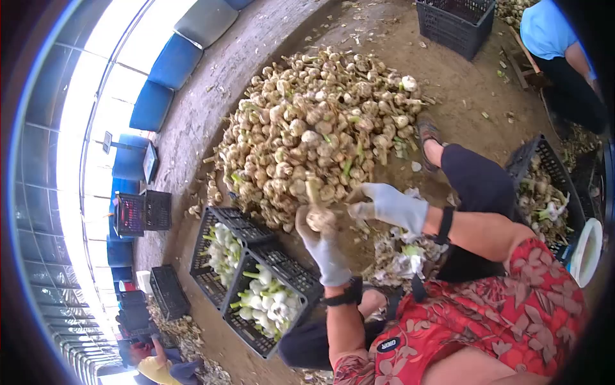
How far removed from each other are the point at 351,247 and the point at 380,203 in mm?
469

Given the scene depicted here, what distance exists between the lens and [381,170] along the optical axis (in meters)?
0.722

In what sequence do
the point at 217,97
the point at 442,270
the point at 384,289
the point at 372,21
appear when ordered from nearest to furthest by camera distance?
the point at 442,270
the point at 384,289
the point at 372,21
the point at 217,97

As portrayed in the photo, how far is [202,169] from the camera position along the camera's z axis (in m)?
1.029

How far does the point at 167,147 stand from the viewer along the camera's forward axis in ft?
4.315

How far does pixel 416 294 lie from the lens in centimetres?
37.7

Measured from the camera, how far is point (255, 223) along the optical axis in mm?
898

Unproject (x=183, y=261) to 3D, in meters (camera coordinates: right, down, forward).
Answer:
(-1.002, 0.552, 1.179)

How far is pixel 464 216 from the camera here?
24.0 centimetres

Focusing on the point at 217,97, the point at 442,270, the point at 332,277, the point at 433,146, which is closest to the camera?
the point at 332,277

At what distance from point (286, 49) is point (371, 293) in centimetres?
124.0

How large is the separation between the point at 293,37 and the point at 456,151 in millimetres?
1028

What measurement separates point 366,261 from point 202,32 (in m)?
2.360

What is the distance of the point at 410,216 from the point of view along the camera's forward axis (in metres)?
0.276

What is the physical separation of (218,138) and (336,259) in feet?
3.175

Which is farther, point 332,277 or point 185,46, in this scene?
point 185,46

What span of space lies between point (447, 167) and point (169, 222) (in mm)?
1536

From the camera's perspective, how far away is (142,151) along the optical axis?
4.487 ft

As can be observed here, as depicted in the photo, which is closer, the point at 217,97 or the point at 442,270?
the point at 442,270

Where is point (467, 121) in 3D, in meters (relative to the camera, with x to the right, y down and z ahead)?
(0.591, -0.260, 0.563)

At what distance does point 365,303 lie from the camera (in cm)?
55.0

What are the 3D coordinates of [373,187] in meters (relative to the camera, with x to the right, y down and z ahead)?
(0.098, -0.001, 0.323)
